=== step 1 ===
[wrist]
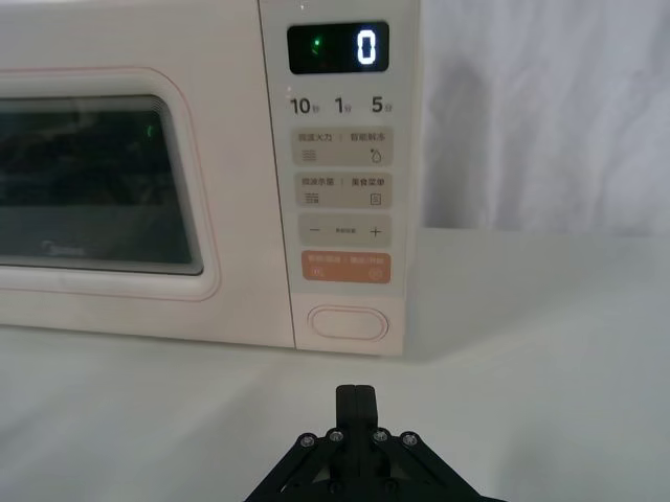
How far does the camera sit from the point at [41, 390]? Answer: 30.3 cm
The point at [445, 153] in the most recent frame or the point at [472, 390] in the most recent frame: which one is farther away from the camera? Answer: the point at [445, 153] in the most recent frame
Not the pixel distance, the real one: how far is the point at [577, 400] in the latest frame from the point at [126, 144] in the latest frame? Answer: 34.6 cm
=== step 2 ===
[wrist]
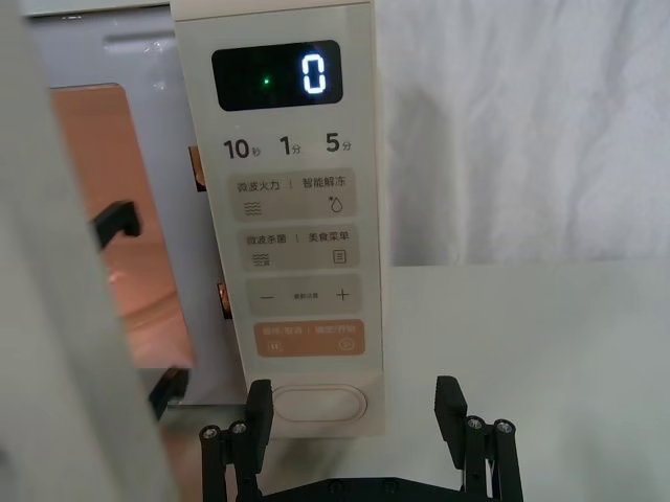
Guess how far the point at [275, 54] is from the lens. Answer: 16.4 cm
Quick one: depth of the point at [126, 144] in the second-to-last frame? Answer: 26.1 cm
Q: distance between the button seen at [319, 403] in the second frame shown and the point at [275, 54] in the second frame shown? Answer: 18.4 cm
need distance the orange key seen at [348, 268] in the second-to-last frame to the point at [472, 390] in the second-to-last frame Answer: 12.8 cm
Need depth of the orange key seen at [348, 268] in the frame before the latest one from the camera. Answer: 27.2 cm
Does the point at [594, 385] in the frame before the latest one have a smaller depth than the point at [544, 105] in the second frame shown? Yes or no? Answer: yes
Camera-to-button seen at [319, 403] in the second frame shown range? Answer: 24.0 cm
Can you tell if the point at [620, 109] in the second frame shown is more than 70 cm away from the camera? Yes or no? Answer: no
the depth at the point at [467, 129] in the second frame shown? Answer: 49.6 cm
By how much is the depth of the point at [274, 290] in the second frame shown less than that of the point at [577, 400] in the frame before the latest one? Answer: 7.2 cm
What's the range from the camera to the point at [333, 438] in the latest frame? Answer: 27.0 cm
